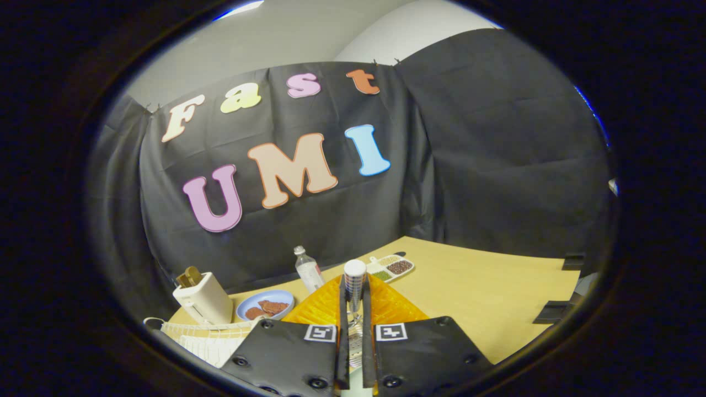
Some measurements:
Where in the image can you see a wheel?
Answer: No wheel in view.
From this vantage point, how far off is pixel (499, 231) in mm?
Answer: 741
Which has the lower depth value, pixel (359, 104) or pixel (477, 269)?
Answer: pixel (477, 269)
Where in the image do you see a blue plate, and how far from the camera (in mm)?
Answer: (251, 302), 444 mm
